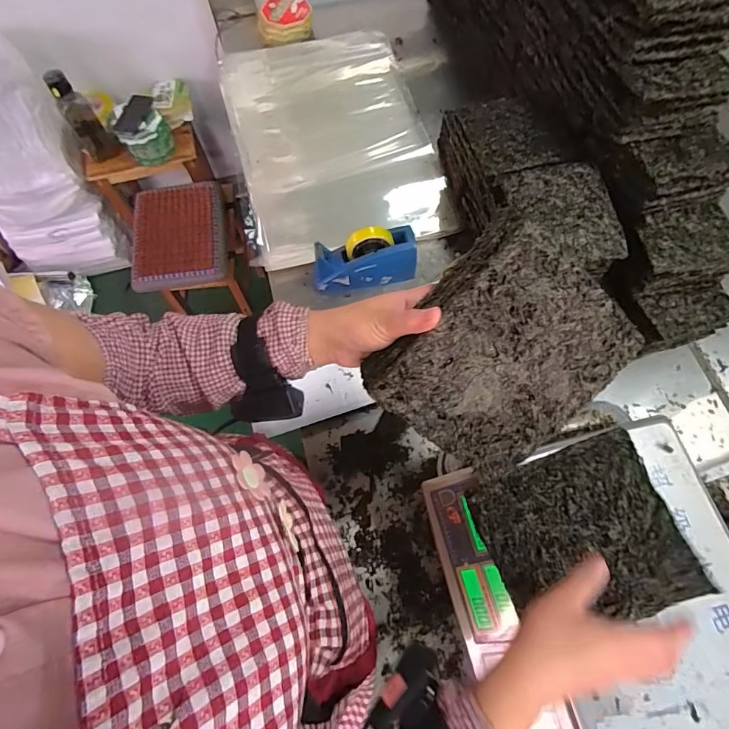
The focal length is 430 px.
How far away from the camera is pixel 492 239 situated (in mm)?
364

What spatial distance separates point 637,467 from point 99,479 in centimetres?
51.7

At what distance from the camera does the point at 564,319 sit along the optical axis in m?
0.379

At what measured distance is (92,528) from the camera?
0.726 ft

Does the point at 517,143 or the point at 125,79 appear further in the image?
the point at 125,79

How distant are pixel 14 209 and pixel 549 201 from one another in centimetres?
158.1

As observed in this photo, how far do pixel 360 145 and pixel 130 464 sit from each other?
938 mm

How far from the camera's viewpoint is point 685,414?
0.788 m

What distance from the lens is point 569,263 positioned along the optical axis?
14.19 inches

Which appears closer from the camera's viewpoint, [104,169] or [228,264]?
[228,264]

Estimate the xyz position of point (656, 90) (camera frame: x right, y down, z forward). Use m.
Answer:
(0.449, -0.422, 0.663)

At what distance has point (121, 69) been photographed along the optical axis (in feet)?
4.683

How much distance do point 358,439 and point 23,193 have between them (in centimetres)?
137.5

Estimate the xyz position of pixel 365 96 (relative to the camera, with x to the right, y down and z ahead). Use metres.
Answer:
(0.003, -0.694, 1.117)

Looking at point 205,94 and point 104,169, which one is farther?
point 205,94

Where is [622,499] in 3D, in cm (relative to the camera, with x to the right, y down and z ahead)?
(28.3, 14.8, 47.3)

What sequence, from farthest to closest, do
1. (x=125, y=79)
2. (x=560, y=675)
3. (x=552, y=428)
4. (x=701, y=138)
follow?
(x=125, y=79) > (x=701, y=138) > (x=552, y=428) > (x=560, y=675)

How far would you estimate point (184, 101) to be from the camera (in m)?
1.389

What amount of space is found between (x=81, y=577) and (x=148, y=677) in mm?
59

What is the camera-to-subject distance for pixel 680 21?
64.8 cm

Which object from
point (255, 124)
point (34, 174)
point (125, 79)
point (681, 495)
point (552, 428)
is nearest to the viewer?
point (552, 428)

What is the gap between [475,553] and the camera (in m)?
0.534

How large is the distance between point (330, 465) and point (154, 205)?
3.022 ft
